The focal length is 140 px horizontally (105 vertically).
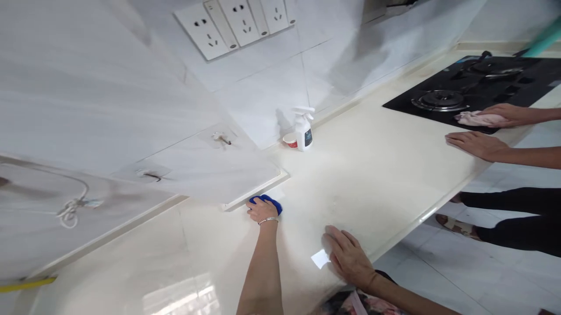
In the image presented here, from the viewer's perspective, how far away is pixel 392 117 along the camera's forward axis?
0.680 metres

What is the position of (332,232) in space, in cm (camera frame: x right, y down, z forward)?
(14.0, 29.2, 42.0)

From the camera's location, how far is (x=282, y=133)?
2.131ft

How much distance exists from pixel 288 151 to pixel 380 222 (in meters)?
0.475

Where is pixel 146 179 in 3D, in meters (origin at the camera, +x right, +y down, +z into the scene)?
(-0.273, 0.059, 0.282)

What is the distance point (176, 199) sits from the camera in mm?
579

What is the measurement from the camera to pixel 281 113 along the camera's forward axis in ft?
1.829

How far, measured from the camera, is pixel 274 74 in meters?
0.429

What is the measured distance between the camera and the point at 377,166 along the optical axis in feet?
1.771

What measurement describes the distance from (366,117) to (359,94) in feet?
0.558

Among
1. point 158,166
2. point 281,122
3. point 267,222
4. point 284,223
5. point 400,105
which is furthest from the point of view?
point 400,105

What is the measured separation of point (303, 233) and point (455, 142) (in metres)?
0.704

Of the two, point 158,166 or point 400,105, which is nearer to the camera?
point 158,166

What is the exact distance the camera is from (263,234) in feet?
1.281

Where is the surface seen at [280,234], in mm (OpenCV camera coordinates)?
(-15, 332, 468)

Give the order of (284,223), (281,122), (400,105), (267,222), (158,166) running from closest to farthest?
1. (158,166)
2. (267,222)
3. (284,223)
4. (281,122)
5. (400,105)

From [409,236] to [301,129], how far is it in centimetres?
120.1

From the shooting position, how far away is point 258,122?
0.524m

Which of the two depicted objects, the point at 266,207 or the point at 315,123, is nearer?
the point at 266,207

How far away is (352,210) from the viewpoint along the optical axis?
45.8cm

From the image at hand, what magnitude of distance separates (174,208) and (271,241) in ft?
1.682

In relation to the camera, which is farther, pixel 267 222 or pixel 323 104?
pixel 323 104

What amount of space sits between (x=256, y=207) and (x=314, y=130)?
1.727 feet
